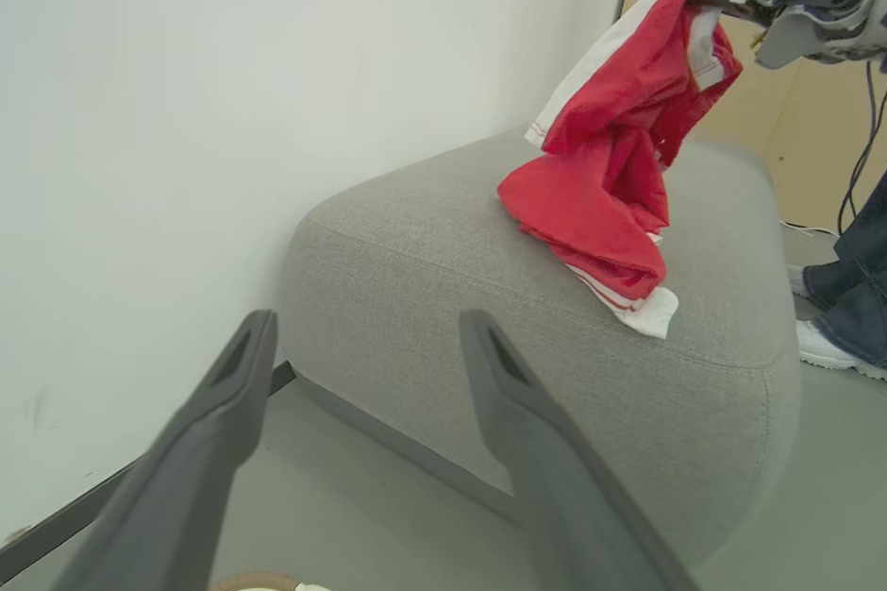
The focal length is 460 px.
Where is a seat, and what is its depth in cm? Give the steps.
Pixel: (454, 242)
Edge pixels: (302, 220), (800, 389)
Size in the image = sqrt((800 - 302)^2 + (389 - 220)^2) = 526 px
Physical size: about 50.4 cm
Distance from the camera = focal length * physical size / size in the image = 460 * 50.4 / 526 = 44.1 cm
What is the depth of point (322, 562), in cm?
49.4
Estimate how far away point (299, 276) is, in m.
0.566
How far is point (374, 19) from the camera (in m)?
0.612
